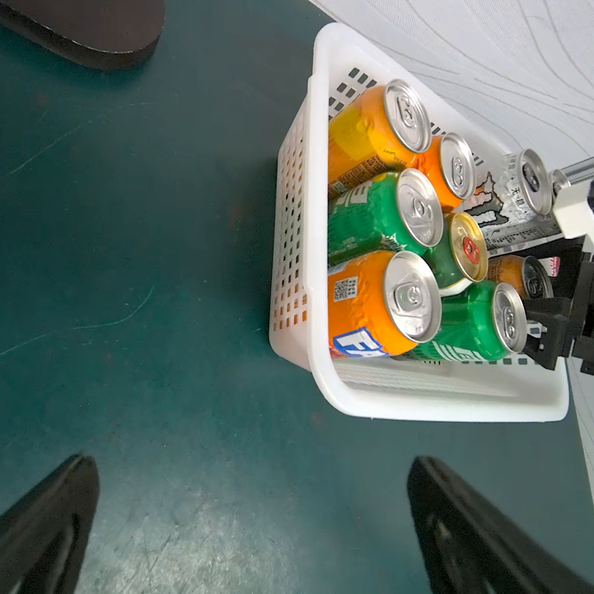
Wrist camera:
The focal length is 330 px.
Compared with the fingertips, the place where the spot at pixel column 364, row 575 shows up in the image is lower.
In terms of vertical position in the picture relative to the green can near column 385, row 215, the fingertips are further down.
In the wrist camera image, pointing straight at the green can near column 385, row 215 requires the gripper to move up.
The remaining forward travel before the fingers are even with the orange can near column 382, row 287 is 4.4 inches.
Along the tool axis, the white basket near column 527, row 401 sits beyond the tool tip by 6.8 inches.
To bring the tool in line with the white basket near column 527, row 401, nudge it right.
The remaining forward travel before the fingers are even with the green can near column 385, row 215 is 6.1 inches.
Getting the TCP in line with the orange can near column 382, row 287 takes 3.0 inches to the right and 0.0 inches up.
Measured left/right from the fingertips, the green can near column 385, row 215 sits 3.4 inches to the right.
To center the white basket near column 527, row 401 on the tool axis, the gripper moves 10.2 inches to the right and 5.6 inches down.
